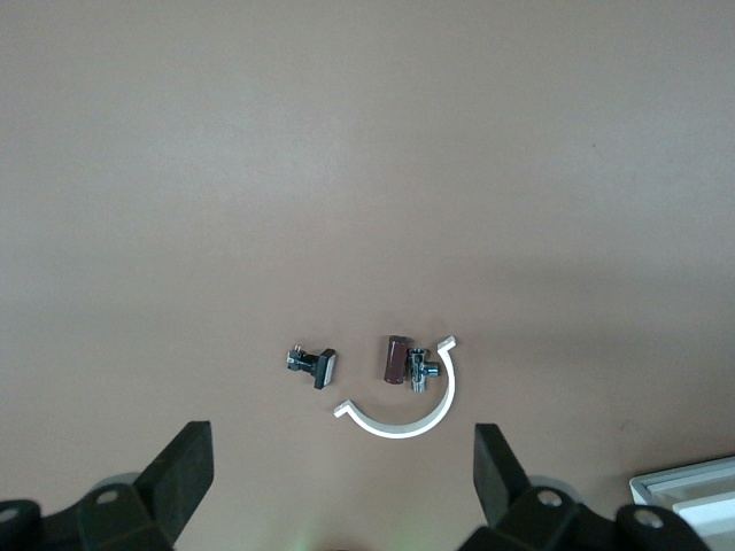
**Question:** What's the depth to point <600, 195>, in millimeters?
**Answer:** around 568 mm

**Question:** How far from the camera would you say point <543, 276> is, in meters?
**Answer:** around 0.590 m

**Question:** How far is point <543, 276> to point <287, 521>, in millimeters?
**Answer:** around 528 mm

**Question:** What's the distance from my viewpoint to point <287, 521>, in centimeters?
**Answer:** around 68.1 cm

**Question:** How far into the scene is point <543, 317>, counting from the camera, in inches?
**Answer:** around 23.6 in

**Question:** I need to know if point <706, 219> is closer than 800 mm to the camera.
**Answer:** yes

